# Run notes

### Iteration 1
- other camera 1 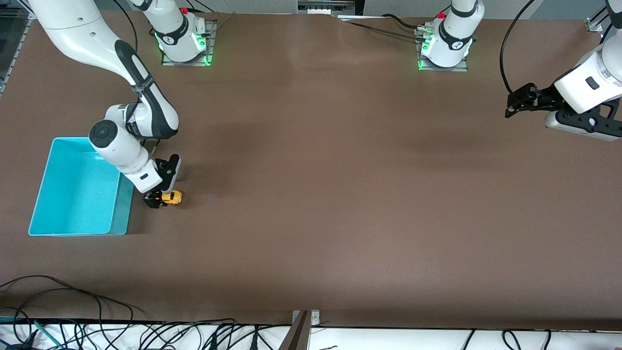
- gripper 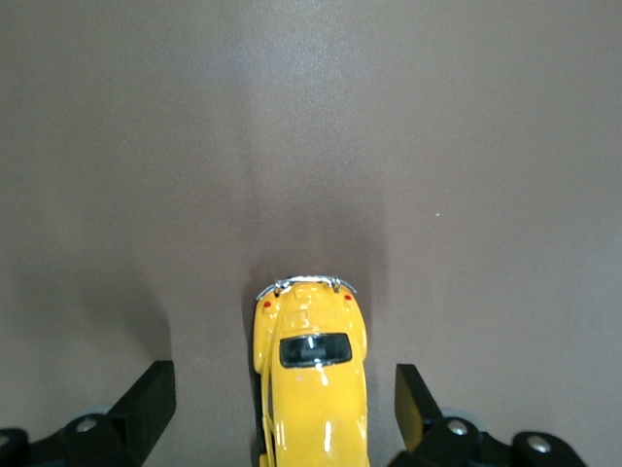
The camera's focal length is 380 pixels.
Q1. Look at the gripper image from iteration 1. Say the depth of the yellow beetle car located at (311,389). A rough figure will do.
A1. Approximately 0.13 m


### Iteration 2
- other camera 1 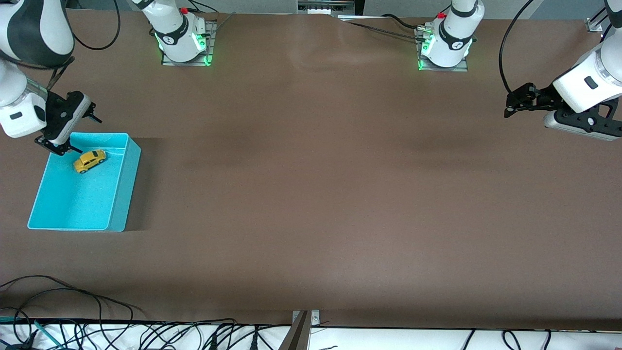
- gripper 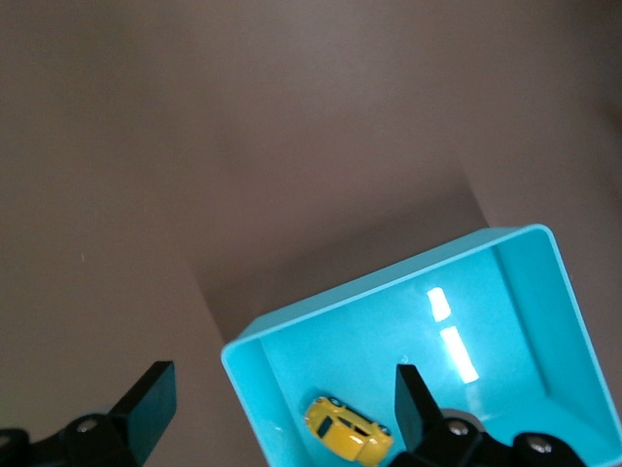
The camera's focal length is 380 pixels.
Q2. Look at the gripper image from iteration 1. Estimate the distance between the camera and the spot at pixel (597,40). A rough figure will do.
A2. Approximately 0.17 m

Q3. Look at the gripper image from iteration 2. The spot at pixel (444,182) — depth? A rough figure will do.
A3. Approximately 0.43 m

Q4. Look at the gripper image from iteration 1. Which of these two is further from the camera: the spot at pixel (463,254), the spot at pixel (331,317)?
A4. The spot at pixel (463,254)

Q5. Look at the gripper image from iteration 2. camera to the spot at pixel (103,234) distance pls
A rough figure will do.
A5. Approximately 0.43 m

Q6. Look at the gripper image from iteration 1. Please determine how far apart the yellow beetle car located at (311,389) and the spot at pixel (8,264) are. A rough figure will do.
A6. Approximately 0.12 m

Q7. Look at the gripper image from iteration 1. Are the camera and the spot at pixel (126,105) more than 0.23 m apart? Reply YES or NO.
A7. NO

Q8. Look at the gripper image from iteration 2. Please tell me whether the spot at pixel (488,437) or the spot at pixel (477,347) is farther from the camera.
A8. The spot at pixel (477,347)

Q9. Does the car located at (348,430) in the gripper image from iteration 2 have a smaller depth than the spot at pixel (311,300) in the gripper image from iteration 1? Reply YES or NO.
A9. NO

